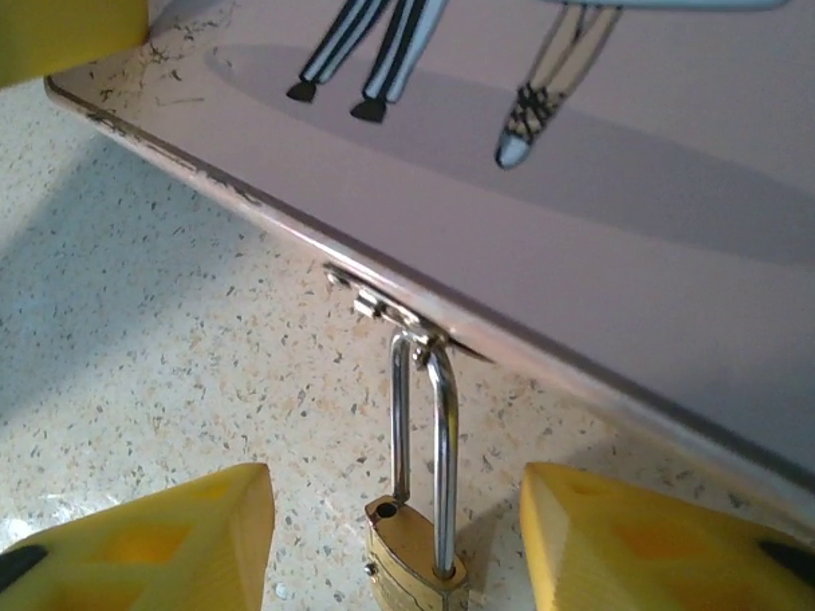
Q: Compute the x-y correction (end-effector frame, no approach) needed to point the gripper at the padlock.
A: Right by 0.2 inches, down by 1.1 inches.
